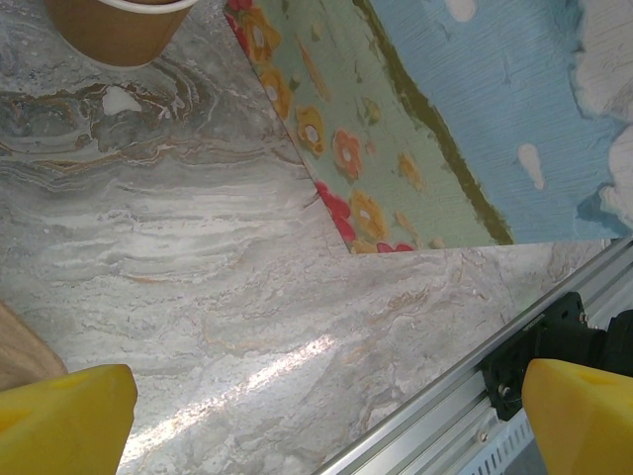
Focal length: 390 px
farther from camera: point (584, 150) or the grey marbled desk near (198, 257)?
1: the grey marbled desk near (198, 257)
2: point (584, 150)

1

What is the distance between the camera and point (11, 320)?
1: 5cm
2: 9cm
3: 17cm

3

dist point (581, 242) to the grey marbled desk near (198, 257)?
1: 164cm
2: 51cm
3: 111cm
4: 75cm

2

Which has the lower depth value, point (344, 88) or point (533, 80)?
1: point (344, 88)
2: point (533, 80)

2

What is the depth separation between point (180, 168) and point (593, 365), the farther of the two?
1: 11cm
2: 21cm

1

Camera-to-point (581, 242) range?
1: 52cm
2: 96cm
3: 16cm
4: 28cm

1

